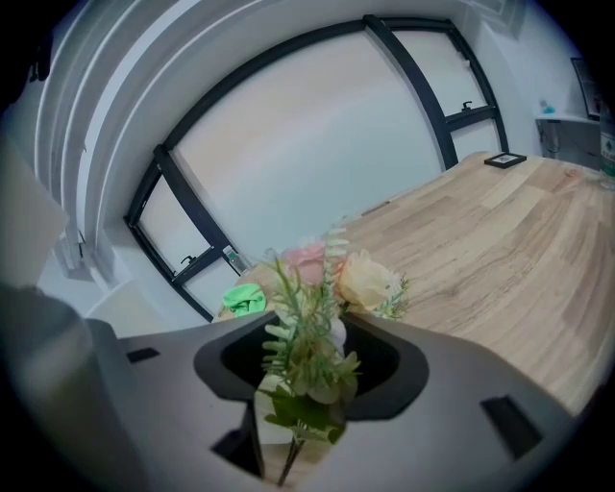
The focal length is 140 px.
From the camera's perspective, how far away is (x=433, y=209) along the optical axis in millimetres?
318

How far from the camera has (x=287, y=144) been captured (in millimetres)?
754

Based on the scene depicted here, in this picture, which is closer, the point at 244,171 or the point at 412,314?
the point at 412,314

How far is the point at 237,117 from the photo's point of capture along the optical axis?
67.1 cm

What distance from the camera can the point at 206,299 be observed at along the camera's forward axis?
1.293m

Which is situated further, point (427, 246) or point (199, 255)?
point (199, 255)

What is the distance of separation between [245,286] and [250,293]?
29 mm

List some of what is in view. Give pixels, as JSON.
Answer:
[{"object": "flowers", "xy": [365, 281]}]

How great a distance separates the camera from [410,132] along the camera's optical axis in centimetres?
67.6

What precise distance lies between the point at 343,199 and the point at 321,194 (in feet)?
0.477

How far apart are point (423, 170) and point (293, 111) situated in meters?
0.917

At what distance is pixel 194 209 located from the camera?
83.0 centimetres

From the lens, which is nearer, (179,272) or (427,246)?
(427,246)

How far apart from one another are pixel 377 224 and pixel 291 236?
2.203ft

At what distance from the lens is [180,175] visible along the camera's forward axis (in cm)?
76.7

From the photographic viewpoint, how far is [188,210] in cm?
83.3

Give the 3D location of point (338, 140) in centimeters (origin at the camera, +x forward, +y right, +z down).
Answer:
(73.9, 18.0, -59.4)

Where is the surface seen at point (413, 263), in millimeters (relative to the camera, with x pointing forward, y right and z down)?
(240, 202, 41)
